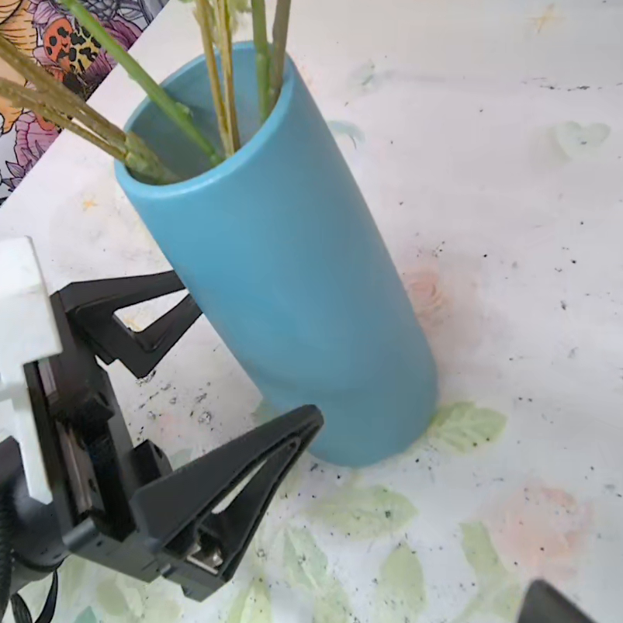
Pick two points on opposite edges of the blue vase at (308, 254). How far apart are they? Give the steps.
Real span ≈ 7.7 cm
Endpoints: (206, 317), (371, 216)
Apparent span = sqrt((371 - 206)^2 + (317 - 216)^2) = 193 px
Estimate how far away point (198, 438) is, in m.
0.372
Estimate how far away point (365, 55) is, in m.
0.513
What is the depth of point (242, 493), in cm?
21.9
